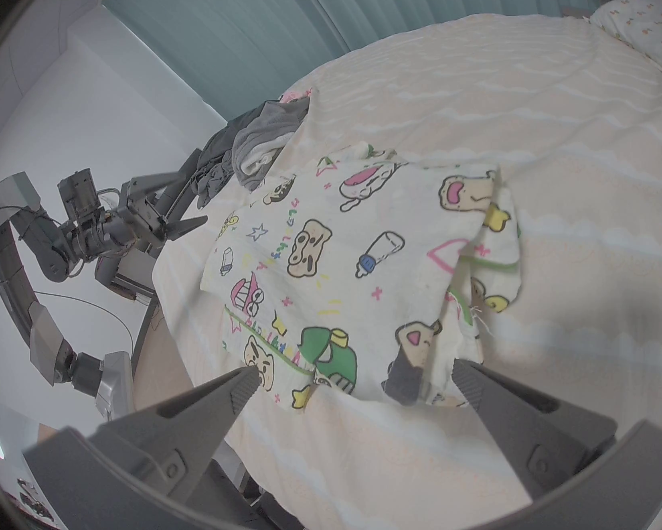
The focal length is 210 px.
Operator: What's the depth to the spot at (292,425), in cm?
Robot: roughly 14.2 cm
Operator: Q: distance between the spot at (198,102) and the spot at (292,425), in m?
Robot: roughly 2.776 m
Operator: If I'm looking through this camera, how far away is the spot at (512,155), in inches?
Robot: roughly 5.1 in
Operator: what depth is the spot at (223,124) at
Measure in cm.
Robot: roughly 193.3 cm
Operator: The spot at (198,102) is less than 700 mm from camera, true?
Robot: nope
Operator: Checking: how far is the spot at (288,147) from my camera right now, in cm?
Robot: roughly 40.6 cm
